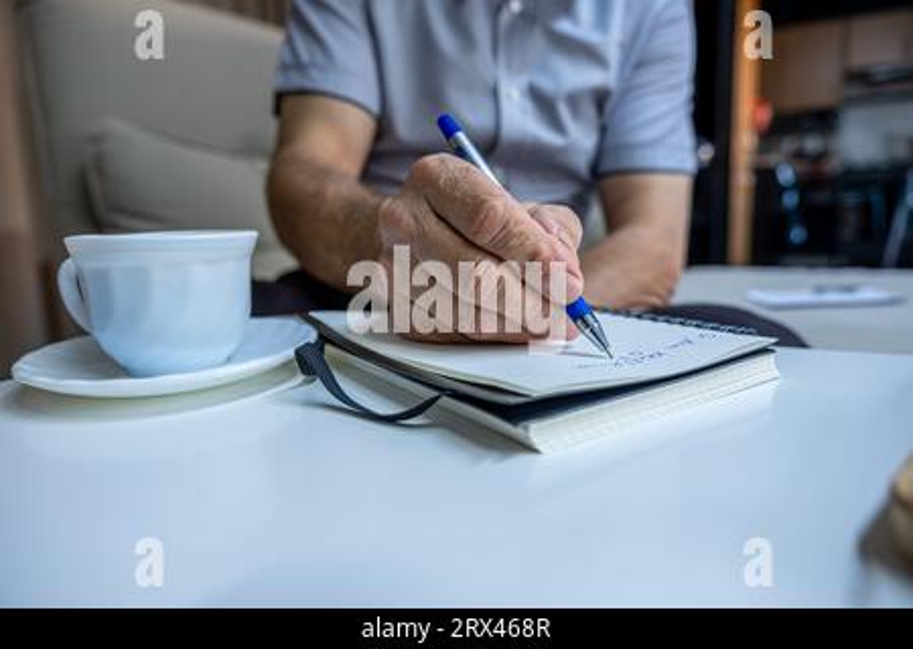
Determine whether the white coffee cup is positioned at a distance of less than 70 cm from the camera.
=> Yes.
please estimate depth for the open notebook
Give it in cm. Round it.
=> 36 cm.
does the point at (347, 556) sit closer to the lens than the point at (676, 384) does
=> Yes.
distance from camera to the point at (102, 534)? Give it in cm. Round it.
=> 29 cm.
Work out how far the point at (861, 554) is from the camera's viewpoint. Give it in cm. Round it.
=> 26 cm.
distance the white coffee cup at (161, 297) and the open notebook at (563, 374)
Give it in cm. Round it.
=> 19 cm.
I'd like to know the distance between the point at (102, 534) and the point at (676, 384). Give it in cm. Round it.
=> 24 cm.
